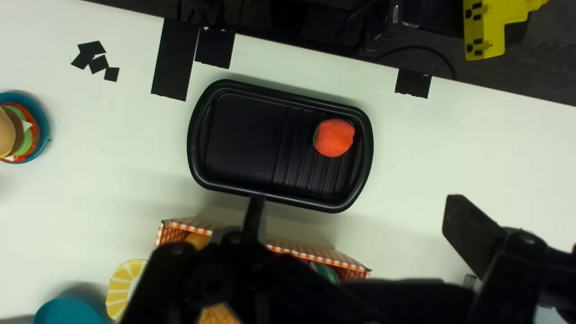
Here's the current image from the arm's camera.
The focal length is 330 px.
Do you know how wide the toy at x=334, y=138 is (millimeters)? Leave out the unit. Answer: 53
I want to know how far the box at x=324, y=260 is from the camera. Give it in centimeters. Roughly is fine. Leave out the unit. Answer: 40
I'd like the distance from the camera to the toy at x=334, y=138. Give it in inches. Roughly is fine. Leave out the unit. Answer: 17
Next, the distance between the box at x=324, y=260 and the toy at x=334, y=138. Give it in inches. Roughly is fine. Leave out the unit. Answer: 6
